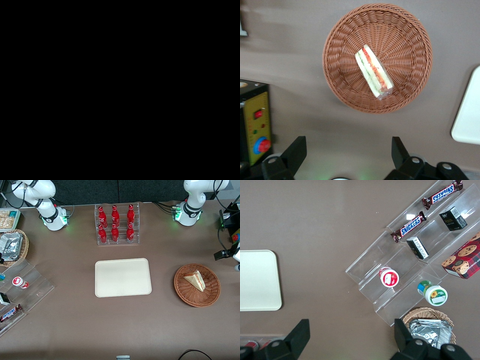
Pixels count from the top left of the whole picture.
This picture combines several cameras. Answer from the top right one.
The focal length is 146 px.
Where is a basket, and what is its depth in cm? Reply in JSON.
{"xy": [405, 33], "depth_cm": 39.9}
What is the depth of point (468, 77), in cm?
43.7
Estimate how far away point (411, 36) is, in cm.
38.7
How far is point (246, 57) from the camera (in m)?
0.47
